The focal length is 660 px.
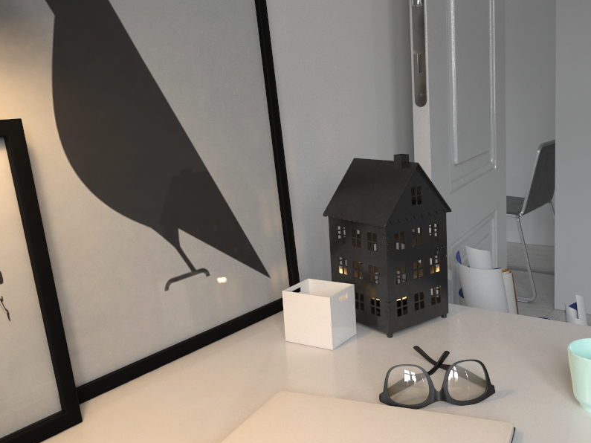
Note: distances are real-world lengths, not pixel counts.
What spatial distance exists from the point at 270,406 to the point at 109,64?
45 centimetres

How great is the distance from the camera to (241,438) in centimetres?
65

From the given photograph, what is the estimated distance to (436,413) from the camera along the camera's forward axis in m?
0.67

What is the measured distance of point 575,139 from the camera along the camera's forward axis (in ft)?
9.78

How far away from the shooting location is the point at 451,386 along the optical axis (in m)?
0.71

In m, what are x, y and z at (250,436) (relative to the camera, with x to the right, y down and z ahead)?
(-0.04, 0.21, 0.65)

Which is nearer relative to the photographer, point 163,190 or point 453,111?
point 163,190

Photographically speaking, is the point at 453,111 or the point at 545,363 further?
the point at 453,111

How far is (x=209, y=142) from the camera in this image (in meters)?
0.94

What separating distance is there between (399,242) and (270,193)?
0.24 metres

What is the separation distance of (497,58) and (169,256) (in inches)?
47.0

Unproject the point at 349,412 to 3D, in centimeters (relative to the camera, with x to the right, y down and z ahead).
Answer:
(6, 20, 69)

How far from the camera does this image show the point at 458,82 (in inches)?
56.0

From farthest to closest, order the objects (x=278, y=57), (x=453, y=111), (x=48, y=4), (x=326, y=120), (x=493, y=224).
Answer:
1. (x=493, y=224)
2. (x=453, y=111)
3. (x=326, y=120)
4. (x=278, y=57)
5. (x=48, y=4)

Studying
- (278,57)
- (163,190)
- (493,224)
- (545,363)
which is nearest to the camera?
(545,363)

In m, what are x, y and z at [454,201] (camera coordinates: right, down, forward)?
(0.35, -0.04, 1.43)

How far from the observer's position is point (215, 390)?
2.59 feet

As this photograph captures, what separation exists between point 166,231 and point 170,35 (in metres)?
0.26

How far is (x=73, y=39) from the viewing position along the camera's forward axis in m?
0.78

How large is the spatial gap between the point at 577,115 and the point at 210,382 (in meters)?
2.64

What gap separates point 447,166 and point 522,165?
128 inches

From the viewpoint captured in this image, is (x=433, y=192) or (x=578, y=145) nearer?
(x=433, y=192)

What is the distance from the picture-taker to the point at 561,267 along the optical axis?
3133mm
